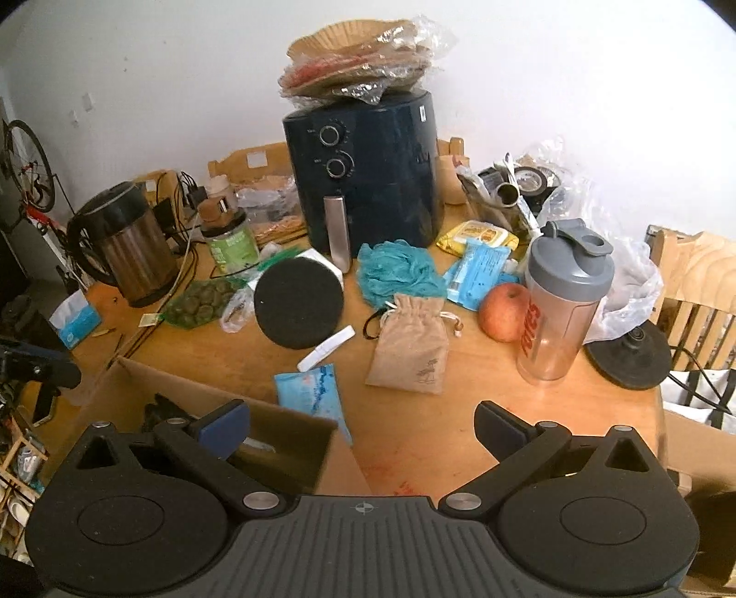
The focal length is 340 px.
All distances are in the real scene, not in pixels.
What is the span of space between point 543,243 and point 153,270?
733 millimetres

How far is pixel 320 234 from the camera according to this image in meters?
0.629

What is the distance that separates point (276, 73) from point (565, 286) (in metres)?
0.941

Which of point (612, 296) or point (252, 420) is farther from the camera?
point (612, 296)

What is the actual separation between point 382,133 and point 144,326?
542mm

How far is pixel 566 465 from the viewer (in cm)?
7.7

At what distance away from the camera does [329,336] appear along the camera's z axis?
48.1cm

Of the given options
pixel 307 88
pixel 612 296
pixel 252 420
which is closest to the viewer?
pixel 252 420

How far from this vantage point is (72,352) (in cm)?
60.0

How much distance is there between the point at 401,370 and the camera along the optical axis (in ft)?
1.402

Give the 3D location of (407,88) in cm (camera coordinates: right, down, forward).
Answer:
(7.3, -39.1, 48.2)

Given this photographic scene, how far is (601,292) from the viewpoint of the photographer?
26.9cm

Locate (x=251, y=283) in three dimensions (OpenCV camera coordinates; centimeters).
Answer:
(-18.3, -6.1, 54.3)

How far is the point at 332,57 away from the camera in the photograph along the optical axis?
36.7cm

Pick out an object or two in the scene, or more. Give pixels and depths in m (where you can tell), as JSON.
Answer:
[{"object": "round black foam sponge", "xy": [299, 308], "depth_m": 0.467}, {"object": "teal mesh bath pouf", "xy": [396, 272]}, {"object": "bicycle", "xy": [28, 161]}, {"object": "light blue flat packet", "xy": [313, 391], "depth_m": 0.416}, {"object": "tan drawstring cloth pouch", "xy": [412, 350], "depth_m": 0.439}, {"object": "dark blue air fryer", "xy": [368, 180], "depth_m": 0.516}]

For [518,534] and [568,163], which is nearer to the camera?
[518,534]

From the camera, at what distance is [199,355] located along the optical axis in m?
0.522

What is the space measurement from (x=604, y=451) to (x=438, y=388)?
1.128ft
